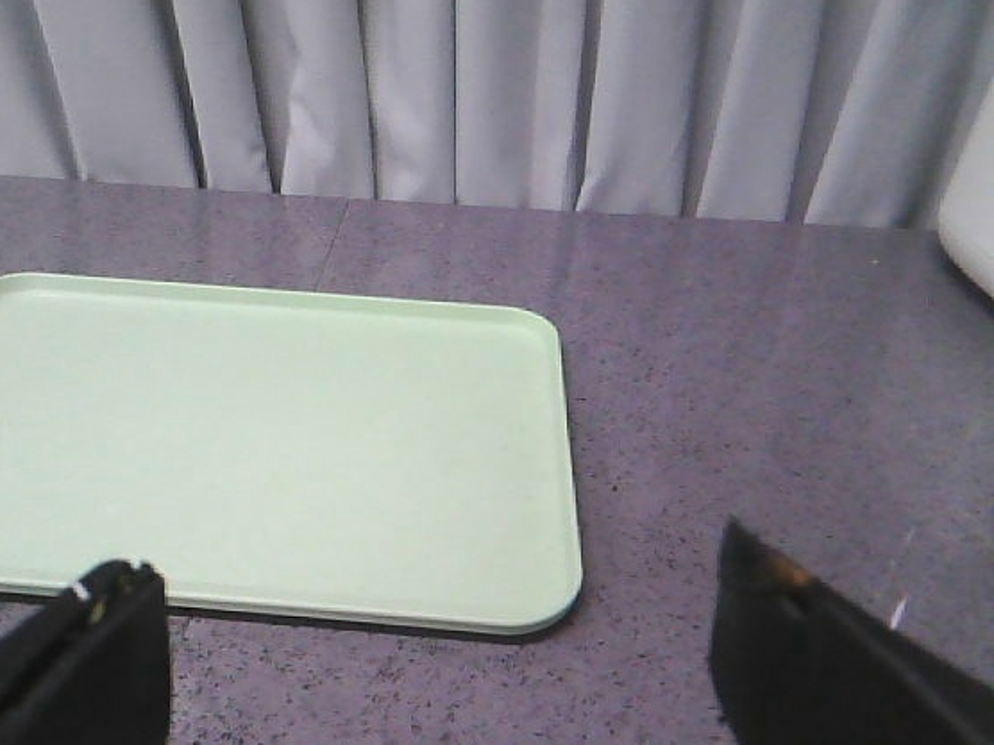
### How far does the TCP still need to travel forward to reach the level of the light-green tray located at (219, 442)?
317 mm

### how far sideways is the light-green tray located at (219, 442) from the tool tip
108 mm left

